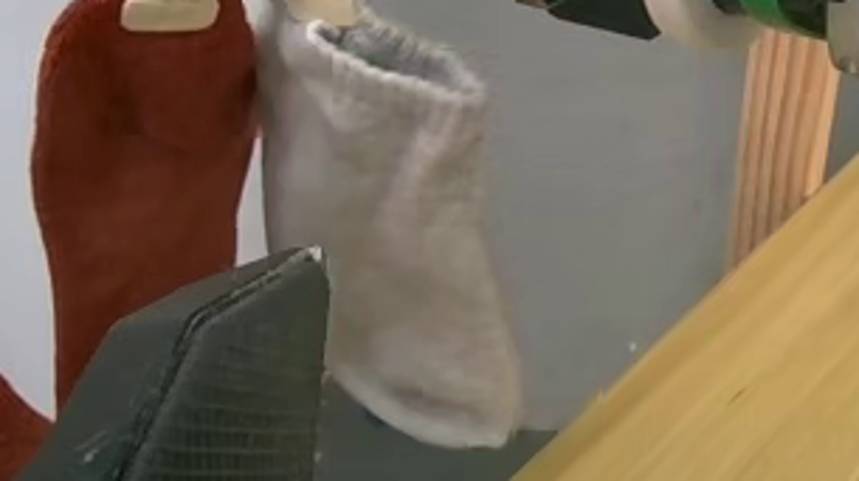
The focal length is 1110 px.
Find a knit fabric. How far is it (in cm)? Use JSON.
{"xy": [147, 113], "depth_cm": 26.6}
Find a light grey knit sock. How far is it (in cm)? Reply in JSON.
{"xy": [373, 111], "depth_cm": 26.6}
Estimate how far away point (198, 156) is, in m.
0.28
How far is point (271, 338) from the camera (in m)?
0.09
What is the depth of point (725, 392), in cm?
45.1
